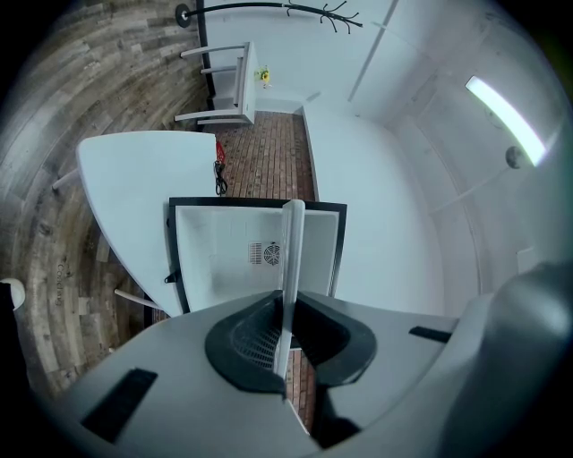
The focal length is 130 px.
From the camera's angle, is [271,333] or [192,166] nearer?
[271,333]

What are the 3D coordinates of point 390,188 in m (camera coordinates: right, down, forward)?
(1.170, -0.436, 1.256)

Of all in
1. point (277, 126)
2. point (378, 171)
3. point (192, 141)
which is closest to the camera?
point (192, 141)

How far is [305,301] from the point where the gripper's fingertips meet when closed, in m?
0.022

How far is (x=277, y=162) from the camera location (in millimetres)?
1296

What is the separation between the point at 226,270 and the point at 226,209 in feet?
1.091

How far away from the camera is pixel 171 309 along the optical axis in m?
0.284

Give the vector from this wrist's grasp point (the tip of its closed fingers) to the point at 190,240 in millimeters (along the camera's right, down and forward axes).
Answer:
(-286, -16, 235)

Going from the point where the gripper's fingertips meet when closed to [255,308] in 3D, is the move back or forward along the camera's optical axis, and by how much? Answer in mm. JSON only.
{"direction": "back", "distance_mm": 32}

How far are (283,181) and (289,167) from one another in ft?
0.633

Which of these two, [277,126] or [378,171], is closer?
[378,171]

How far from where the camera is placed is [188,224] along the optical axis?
33.3cm

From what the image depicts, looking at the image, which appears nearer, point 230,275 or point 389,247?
point 230,275

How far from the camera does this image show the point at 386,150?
1.506 metres

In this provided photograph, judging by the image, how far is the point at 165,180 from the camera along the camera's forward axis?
0.913 feet

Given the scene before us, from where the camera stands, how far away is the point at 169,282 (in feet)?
0.937

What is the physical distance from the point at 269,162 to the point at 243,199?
1.150 metres

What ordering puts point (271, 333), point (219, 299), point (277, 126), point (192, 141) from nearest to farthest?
point (271, 333) → point (192, 141) → point (219, 299) → point (277, 126)

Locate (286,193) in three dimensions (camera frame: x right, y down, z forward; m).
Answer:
(0.001, -0.301, 1.185)

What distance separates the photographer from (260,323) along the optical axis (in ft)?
0.247

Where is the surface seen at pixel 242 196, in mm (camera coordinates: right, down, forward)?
(-370, -263, 1099)

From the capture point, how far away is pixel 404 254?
40.29 inches

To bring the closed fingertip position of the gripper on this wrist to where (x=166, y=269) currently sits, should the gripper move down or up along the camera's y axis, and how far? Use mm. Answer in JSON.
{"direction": "down", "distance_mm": 60}

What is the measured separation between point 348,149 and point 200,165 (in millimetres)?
1518

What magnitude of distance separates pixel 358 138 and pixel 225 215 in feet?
6.275

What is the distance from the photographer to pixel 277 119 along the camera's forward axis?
1588mm

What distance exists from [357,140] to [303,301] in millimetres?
2004
